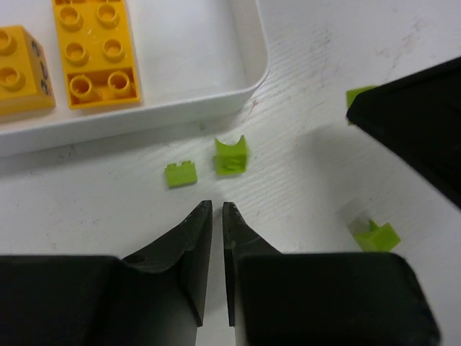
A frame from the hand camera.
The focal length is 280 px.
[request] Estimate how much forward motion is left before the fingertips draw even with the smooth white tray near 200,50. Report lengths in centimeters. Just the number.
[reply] 7.1
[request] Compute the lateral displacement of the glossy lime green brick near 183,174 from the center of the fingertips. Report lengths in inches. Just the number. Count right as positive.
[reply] -0.8
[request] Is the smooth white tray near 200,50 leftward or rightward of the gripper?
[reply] left
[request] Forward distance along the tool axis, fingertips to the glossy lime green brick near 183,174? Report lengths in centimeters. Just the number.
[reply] 1.2
